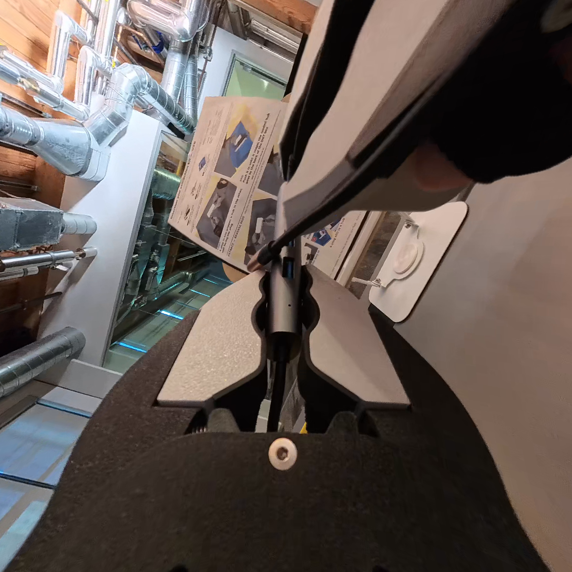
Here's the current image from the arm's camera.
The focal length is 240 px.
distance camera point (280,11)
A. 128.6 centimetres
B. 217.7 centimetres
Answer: B
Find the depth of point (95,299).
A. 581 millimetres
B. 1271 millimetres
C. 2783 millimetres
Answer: C
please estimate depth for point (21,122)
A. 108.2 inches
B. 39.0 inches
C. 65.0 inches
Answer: C
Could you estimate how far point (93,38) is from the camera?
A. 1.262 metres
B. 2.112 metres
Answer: B
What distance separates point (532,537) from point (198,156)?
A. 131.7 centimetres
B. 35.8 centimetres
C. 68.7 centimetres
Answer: C
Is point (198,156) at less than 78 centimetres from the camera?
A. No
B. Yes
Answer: B
